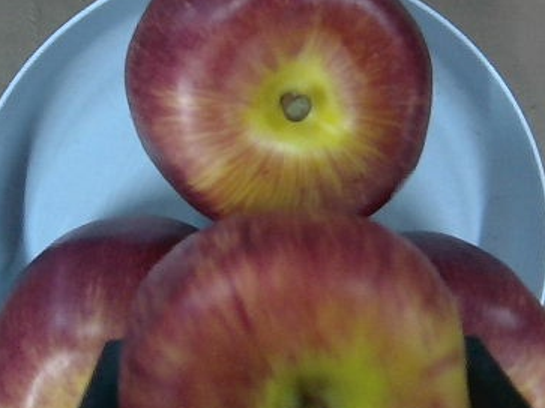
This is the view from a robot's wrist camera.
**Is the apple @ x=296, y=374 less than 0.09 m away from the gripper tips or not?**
Yep

